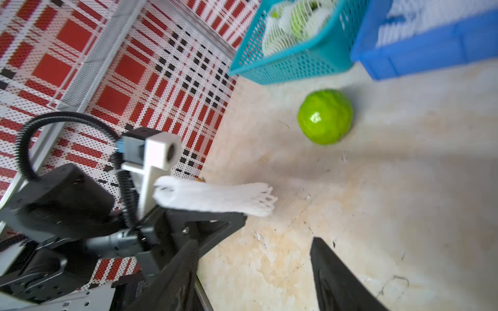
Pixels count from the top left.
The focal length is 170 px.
Q1. Does the teal basket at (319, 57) lie on the left-hand or right-hand side of the gripper?
A1. Right

Q2. Looking down the gripper's axis, how far ahead of the tips is the teal basket (centimeters)? No need to be exact.
A2. Approx. 25 centimeters

Q3. What depth would a depth sensor at the camera report for the fruit at (325, 110) (centimeters)? No need to be exact.
A3. Approx. 23 centimeters

Q4. Is the target, the fruit at (325, 110), left or right of where the fingers are?
A4. Right

Q5. Is the fruit at (325, 110) higher or lower than the gripper's aim point in the wrist camera, and by what distance (centimeters)? No need to be exact.
A5. Up: 3 centimeters

